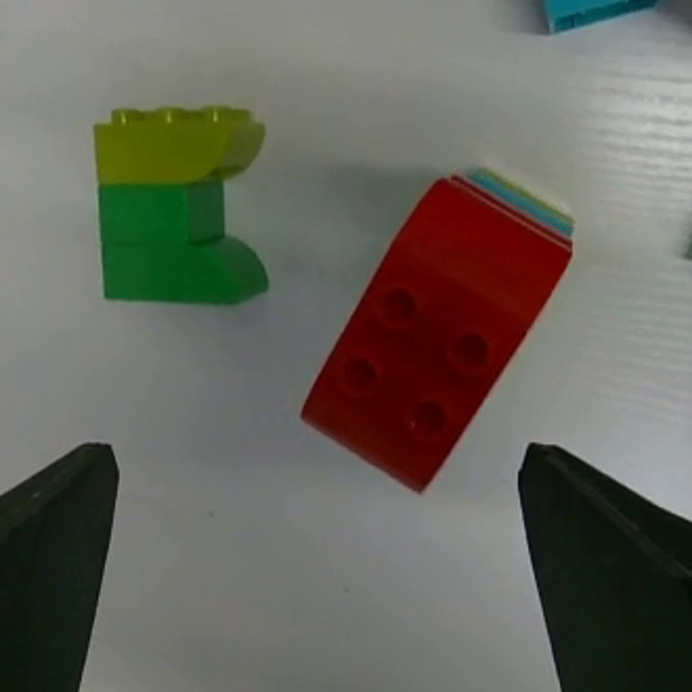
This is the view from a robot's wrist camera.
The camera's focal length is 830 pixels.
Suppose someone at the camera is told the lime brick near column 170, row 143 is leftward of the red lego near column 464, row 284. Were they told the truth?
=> yes
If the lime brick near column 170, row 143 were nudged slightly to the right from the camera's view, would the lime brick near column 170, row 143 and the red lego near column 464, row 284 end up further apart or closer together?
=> closer together
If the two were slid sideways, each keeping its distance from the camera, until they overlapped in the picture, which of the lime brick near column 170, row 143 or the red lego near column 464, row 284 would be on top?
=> the red lego
